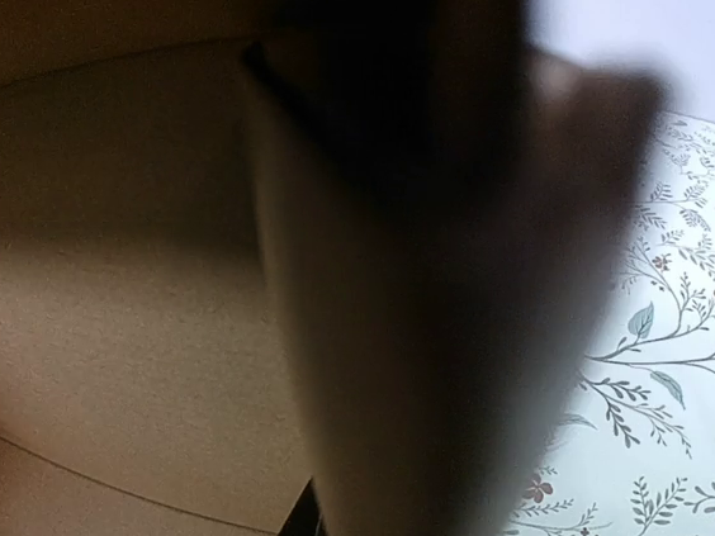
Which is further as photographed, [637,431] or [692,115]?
[692,115]

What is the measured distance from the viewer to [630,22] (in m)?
0.367

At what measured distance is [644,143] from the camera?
35.7 centimetres

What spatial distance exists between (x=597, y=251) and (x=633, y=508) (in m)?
0.168

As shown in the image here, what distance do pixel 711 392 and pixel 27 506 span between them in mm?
357

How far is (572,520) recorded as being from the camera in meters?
0.148

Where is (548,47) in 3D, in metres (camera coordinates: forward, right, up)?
(0.417, 0.217, 0.252)

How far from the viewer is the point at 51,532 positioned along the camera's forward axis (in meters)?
0.138

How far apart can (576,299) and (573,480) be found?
0.109 m

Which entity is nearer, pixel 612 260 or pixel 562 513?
pixel 562 513

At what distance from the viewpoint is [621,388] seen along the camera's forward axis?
0.189m

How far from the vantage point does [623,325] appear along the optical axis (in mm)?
216

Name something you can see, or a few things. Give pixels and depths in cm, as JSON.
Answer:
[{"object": "flowered table", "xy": [683, 340], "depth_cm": 20.0}]

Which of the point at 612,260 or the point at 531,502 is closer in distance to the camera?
the point at 531,502

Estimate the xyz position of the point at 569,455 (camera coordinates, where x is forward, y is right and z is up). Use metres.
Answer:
(0.170, 0.097, -0.087)

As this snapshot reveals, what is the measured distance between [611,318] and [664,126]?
32.1 centimetres

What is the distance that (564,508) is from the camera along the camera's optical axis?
0.500 feet

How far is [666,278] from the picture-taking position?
235 mm
